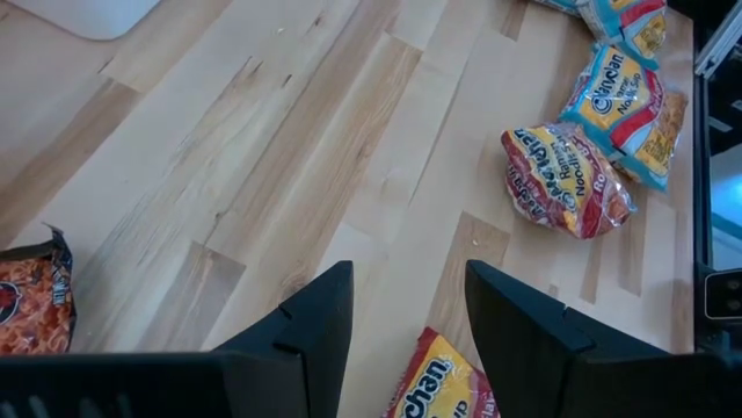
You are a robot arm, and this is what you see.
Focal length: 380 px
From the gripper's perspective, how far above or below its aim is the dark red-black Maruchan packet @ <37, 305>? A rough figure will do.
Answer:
down 2 inches
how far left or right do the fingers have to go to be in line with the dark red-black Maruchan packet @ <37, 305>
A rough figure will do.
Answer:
left 7 inches
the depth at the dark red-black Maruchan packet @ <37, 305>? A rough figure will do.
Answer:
7 inches
